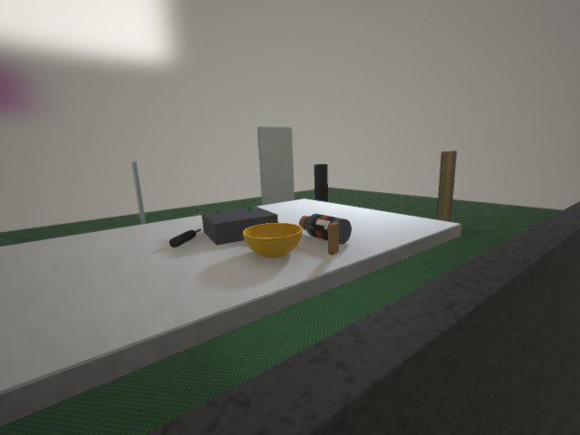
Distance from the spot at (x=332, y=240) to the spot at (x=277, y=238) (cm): 9.3
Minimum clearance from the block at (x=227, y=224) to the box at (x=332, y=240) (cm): 15.8
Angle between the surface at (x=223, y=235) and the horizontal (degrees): 90
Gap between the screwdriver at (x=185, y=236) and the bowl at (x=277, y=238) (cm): 14.6
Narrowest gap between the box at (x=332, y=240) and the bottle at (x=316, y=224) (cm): 2.0
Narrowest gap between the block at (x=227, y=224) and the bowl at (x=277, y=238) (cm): 5.5
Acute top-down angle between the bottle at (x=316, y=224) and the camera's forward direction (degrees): 38
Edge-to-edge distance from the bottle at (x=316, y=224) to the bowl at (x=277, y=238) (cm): 4.8
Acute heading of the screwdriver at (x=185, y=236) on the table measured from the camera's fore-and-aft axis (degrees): 13
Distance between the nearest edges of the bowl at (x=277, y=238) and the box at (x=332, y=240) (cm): 4.3
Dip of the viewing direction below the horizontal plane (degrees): 13
